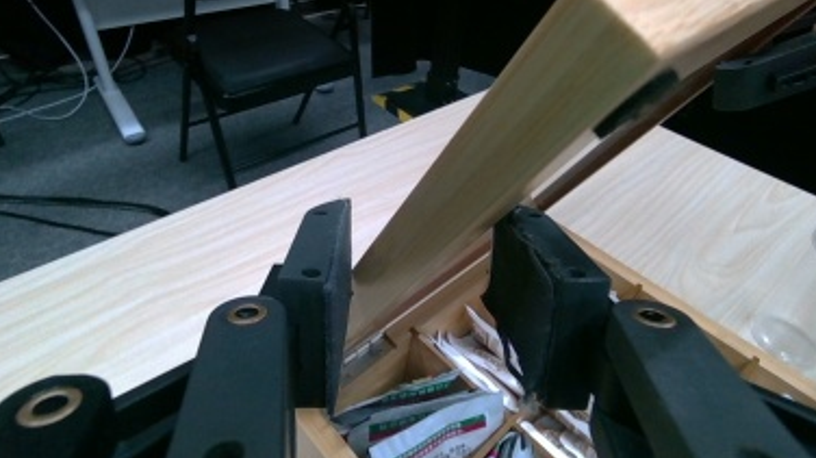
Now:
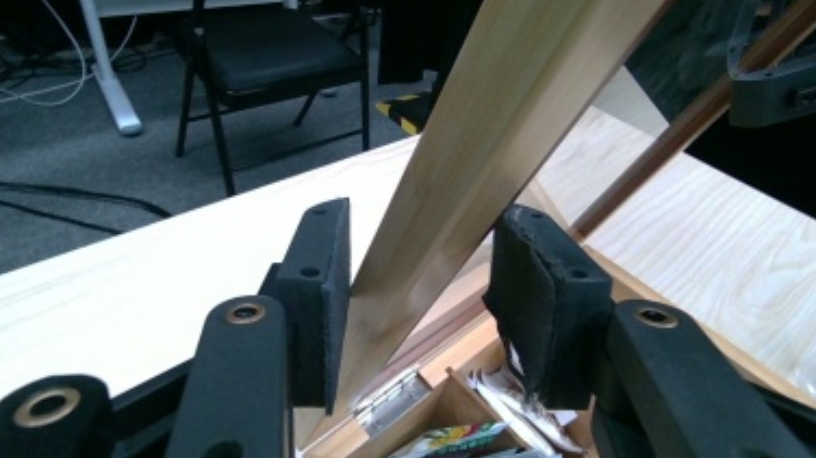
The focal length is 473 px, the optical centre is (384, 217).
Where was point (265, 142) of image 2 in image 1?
[266, 141]
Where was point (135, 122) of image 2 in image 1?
[139, 130]
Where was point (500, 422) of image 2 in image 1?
[454, 370]
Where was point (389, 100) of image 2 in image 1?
[385, 93]
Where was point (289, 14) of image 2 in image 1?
[280, 14]
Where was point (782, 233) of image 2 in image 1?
[749, 196]
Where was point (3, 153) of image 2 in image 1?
[14, 168]
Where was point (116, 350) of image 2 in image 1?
[126, 334]
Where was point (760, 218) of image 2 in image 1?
[729, 183]
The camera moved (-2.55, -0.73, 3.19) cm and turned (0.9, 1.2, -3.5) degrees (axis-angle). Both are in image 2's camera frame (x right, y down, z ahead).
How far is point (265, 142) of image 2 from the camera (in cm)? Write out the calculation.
Same point in image 1: (266, 141)
Lens distortion: small
With the camera's turn undone = (266, 141) rotated by (-0.9, -1.2, 3.5) degrees = (260, 141)
Parallax in x = 260 - 265 = -5 px, too small to triangulate
Estimated depth ≈ 160.0 cm
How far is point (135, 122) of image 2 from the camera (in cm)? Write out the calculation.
Same point in image 1: (139, 130)
Lens distortion: small
With the camera's turn undone = (139, 130) rotated by (-0.9, -1.2, 3.5) degrees = (133, 122)
Parallax in x = 133 - 135 = -2 px, too small to triangulate
Estimated depth ≈ 152.8 cm
